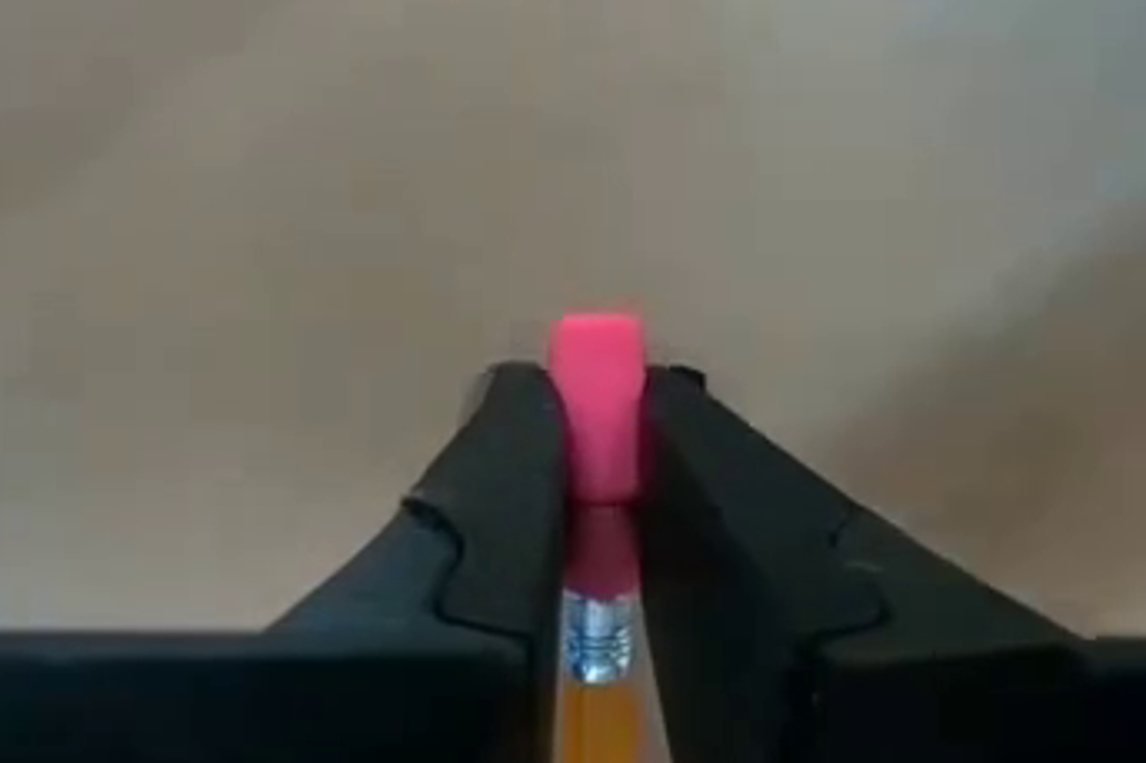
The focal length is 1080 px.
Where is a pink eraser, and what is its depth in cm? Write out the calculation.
Pixel: (594, 344)
Endpoints: (596, 314), (596, 504)
Span in the image = 504 - 314 = 190 px
True span: about 1.7 cm
Distance from the camera = focal length * true span / span in the image = 1080 * 1.7 / 190 = 9.7 cm
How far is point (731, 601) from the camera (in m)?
0.069
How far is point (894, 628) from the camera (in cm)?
5.9
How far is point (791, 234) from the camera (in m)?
0.110
